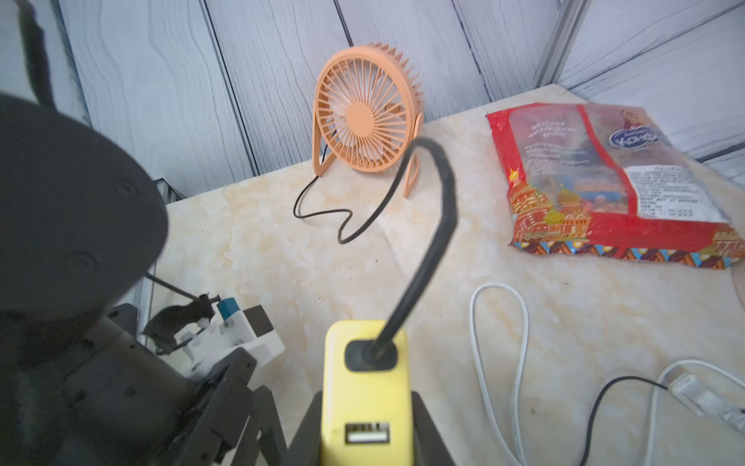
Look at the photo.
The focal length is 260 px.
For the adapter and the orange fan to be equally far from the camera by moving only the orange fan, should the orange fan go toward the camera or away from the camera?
Toward the camera.
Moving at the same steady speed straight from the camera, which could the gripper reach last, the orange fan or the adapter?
The orange fan.
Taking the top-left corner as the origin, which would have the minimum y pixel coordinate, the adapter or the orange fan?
The orange fan.
